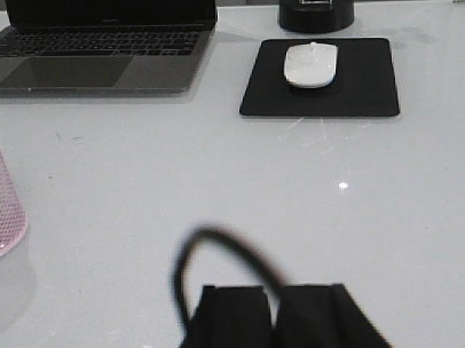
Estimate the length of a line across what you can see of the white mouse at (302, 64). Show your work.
Physical size ~ 5.6 cm
Edges: (284, 64), (335, 64)
Apparent size = 335 - 284 = 51 px
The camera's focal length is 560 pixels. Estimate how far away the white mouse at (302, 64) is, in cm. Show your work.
Depth = focal length * physical size / apparent size = 560 * 5.6 / 51 = 61.5 cm
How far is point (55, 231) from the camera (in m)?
0.442
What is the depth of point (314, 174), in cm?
48.8
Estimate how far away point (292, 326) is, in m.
0.096
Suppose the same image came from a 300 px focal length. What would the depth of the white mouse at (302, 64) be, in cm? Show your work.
Depth = focal length * physical size / apparent size = 300 * 5.6 / 51 = 32.9 cm
